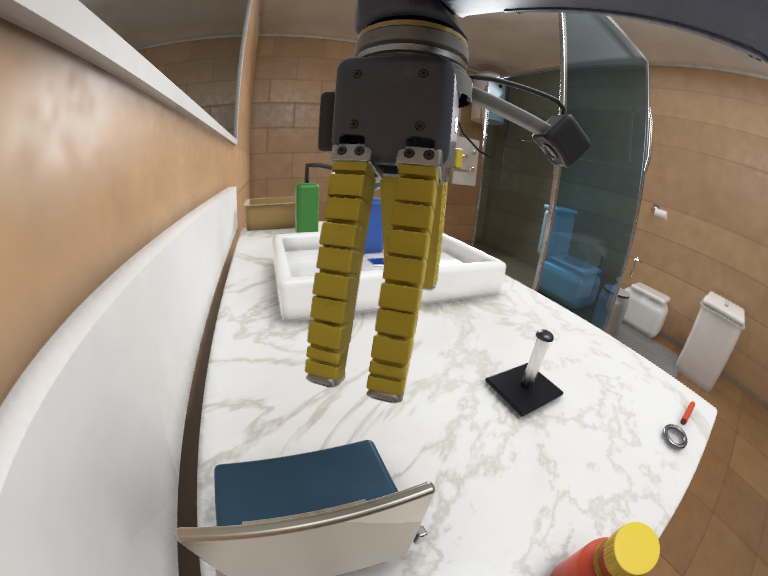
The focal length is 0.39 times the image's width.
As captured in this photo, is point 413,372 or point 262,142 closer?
point 413,372

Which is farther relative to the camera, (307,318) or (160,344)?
(307,318)

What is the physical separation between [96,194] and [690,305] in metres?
3.460

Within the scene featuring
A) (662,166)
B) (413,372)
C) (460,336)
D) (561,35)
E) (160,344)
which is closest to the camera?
(160,344)

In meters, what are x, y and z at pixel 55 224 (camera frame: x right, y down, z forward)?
(-0.255, -0.049, 0.126)

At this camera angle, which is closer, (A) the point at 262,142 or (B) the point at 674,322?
(B) the point at 674,322

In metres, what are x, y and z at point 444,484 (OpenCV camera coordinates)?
(0.065, 0.210, 0.267)

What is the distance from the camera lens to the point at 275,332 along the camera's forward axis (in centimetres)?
52.3

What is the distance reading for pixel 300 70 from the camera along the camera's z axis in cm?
268.8

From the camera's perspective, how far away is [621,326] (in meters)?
2.165

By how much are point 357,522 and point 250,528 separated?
5.0cm

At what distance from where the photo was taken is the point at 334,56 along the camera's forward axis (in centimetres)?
274.3

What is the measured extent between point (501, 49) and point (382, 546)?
4.011 meters

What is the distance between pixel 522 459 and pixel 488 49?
394.4 cm

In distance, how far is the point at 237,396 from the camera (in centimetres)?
36.3

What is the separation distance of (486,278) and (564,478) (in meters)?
0.512

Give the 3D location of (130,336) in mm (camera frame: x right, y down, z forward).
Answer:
(-232, 44, 202)

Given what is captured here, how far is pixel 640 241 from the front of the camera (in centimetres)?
218.5

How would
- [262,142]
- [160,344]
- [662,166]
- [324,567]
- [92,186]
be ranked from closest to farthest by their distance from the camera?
1. [324,567]
2. [92,186]
3. [160,344]
4. [662,166]
5. [262,142]

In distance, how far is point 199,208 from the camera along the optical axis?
62.0 centimetres

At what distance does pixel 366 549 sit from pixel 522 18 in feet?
10.781

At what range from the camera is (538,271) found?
126.7 centimetres

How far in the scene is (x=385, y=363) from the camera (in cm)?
12.3
